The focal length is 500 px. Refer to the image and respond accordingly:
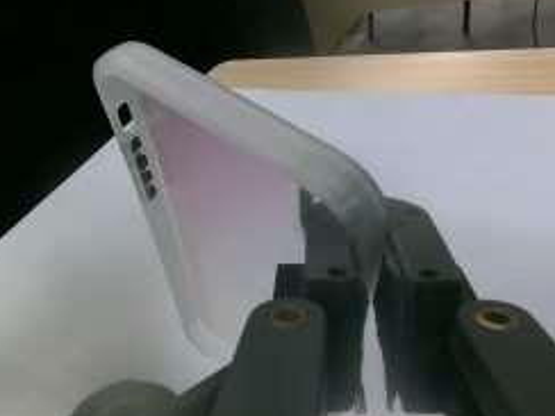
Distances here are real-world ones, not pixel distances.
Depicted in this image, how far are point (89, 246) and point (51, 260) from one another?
4.1cm

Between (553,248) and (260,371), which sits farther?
(553,248)

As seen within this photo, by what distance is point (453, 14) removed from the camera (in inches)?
74.17

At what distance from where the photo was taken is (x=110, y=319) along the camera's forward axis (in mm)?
370

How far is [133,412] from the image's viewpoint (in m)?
0.057

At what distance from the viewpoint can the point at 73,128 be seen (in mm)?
960

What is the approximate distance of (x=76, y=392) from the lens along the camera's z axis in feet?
1.093

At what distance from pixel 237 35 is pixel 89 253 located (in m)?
0.954

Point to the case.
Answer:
(224, 210)

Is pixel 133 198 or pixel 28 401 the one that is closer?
pixel 28 401

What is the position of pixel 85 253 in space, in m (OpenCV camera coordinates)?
(-0.167, 0.040, 0.446)

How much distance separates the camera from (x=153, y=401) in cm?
5.8

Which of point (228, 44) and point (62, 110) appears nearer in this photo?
point (62, 110)

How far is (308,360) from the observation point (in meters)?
0.062

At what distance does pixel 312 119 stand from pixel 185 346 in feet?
0.778

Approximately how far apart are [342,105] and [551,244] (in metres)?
0.240

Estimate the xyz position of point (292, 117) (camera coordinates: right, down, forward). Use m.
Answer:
(0.015, -0.087, 0.473)

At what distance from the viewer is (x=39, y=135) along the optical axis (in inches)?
35.93
